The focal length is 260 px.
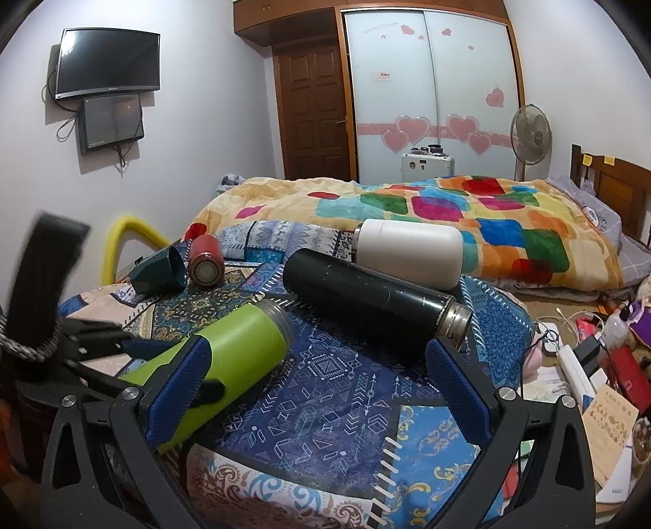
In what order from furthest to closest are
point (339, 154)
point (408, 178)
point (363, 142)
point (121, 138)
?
point (339, 154) > point (363, 142) > point (408, 178) > point (121, 138)

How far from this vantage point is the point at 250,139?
225.4cm

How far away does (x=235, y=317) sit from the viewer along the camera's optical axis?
195mm

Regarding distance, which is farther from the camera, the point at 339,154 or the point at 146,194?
the point at 339,154

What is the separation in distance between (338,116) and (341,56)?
83.2 cm

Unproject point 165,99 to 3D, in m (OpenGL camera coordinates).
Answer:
(-1.029, 1.081, -1.160)

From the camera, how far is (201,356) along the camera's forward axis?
0.10m

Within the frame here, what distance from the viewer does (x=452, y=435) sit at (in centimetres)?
14.0

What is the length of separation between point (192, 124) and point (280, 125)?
4.428 feet

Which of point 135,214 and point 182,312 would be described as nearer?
point 182,312

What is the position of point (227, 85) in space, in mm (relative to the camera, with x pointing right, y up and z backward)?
(-849, 1598, -1747)

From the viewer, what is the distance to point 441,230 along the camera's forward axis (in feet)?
0.95

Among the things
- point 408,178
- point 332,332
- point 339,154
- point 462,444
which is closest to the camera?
point 462,444

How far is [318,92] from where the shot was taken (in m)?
2.33

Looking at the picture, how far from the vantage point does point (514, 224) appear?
609 millimetres

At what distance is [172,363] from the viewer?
0.08m

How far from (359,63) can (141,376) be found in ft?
7.66

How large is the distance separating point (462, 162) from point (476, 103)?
1.809 feet

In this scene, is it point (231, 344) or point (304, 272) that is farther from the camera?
point (304, 272)

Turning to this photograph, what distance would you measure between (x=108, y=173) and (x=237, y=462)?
57.34 inches

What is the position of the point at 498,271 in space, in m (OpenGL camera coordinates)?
(0.433, -0.015, -0.534)

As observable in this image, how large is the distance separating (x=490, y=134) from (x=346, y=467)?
2314 mm

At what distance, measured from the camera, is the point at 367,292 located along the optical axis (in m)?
0.23
